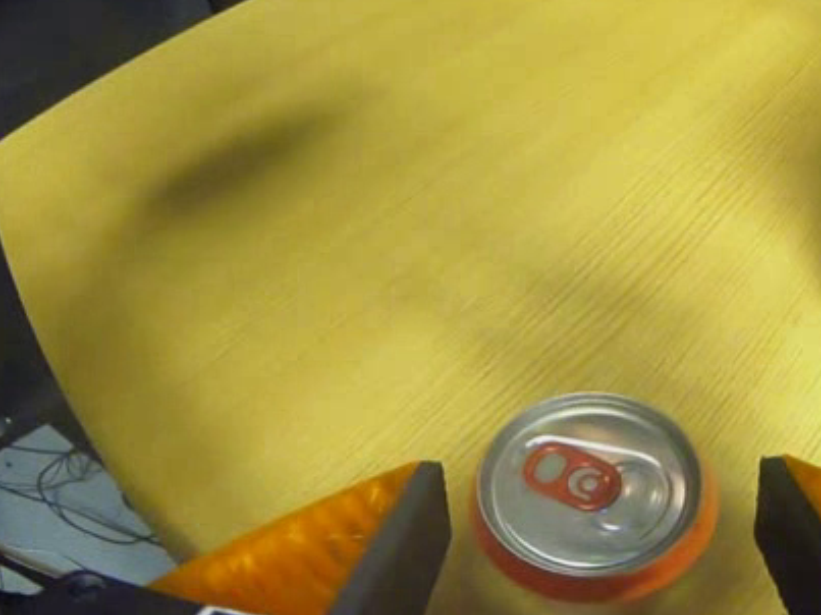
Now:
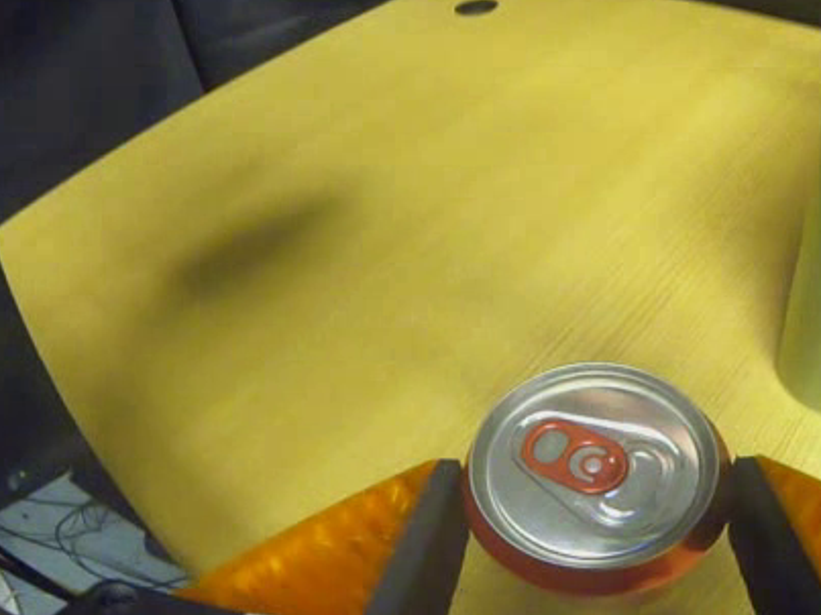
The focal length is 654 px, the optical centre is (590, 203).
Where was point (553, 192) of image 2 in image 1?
[584, 115]
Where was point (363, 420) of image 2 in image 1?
[360, 354]
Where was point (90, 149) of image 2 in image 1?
[90, 82]
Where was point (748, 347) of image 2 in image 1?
[800, 287]
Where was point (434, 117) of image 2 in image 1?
[456, 37]
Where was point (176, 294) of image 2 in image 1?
[159, 212]
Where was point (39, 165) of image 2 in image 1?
[35, 90]
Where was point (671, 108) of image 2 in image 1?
[711, 39]
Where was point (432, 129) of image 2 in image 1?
[453, 49]
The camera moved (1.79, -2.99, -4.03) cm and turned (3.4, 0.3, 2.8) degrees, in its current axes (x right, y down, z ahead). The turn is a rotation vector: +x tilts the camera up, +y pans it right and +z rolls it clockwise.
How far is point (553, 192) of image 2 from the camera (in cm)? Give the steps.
In image 1: (584, 115)
Lens distortion: too large to triangulate
Estimated depth: about 45.8 cm
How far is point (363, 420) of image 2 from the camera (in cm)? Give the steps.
In image 1: (360, 354)
Lens distortion: too large to triangulate
Estimated depth: about 31.0 cm
